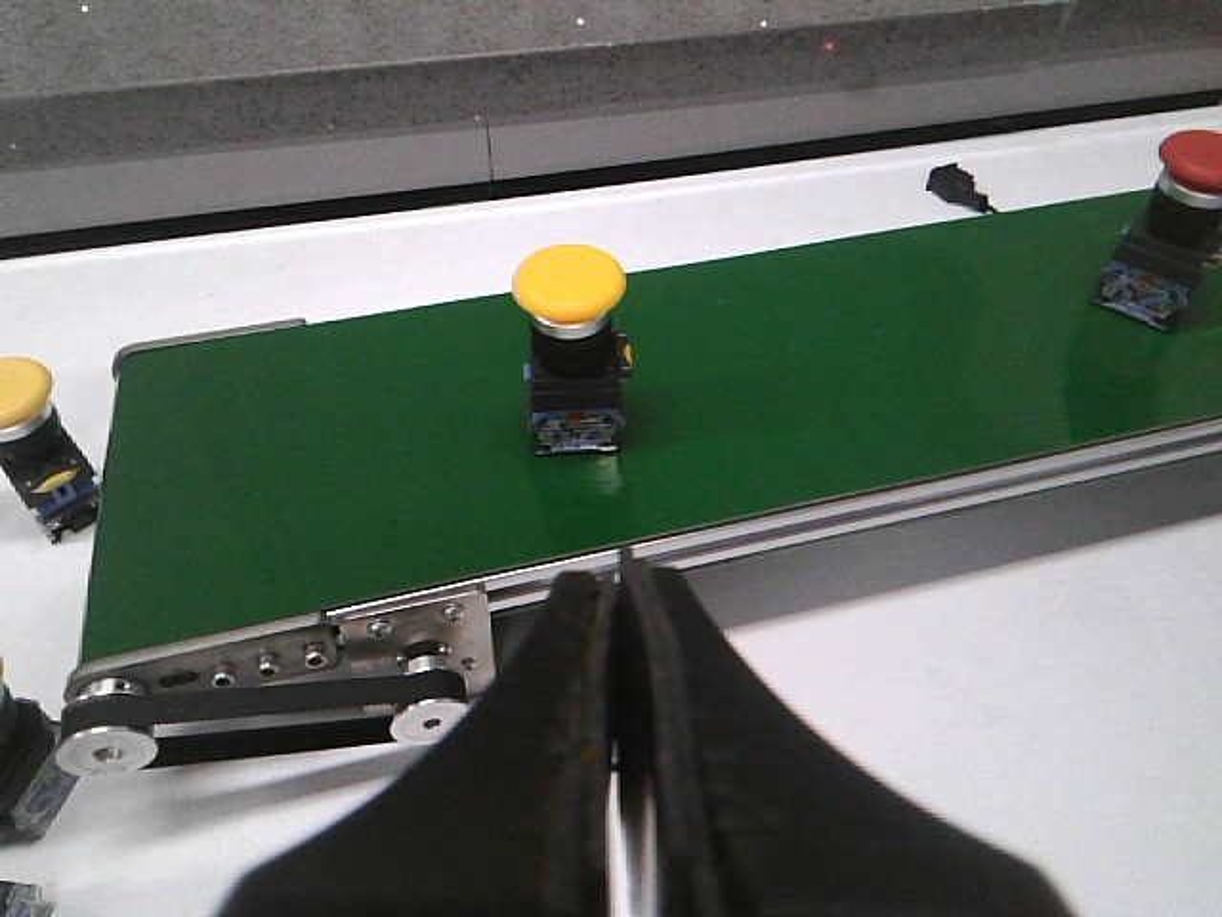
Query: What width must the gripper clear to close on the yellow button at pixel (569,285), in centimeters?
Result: 3.6
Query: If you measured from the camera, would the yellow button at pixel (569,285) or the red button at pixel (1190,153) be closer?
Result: yellow button
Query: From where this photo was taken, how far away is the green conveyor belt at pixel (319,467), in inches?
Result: 13.8
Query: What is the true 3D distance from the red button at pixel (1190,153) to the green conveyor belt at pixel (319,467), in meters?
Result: 0.348
